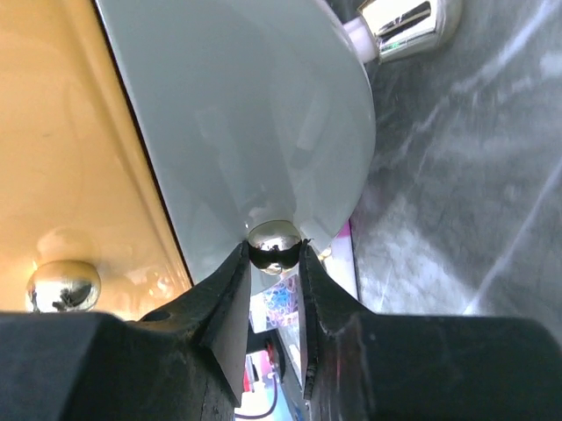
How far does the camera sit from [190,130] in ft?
0.32

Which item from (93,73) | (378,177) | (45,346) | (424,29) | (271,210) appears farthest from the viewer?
(378,177)

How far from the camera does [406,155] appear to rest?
14.2cm

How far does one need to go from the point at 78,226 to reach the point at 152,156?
37 mm

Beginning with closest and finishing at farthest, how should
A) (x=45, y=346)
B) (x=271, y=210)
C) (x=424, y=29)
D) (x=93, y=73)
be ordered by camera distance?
(x=45, y=346) → (x=93, y=73) → (x=424, y=29) → (x=271, y=210)

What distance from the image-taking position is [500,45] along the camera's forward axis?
9.2 centimetres

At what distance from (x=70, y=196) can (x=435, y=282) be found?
0.13m

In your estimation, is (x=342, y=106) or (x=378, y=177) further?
(x=378, y=177)

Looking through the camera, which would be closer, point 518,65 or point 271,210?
point 518,65

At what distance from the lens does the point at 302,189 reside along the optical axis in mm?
132

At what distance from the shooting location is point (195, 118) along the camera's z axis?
0.10 meters

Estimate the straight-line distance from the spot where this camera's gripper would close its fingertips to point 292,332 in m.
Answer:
0.33

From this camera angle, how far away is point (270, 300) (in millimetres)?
356

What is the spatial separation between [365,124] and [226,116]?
0.158ft

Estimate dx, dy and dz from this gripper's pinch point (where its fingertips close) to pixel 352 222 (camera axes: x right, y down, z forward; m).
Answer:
(0.044, -0.010, 0.056)

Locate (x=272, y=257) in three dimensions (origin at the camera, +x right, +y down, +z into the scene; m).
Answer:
(-0.006, 0.019, 0.138)

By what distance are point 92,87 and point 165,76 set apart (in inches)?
0.67

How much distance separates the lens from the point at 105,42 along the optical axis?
0.08m

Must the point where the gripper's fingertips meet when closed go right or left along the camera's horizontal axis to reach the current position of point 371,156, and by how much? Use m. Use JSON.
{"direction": "right", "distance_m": 0.037}

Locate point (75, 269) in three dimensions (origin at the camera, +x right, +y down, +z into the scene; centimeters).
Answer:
(-7.4, 2.1, 12.0)

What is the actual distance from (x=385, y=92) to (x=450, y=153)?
4.6 cm

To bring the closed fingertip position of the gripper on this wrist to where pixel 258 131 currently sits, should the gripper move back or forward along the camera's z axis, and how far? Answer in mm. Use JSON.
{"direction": "back", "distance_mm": 44}

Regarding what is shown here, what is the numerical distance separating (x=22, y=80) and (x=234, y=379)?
92 mm

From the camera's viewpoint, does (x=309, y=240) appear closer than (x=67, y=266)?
No

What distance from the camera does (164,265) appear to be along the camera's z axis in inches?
5.45

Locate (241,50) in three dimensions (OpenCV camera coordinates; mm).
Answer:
(-11, -40, 86)

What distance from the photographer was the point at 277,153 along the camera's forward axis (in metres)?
0.12
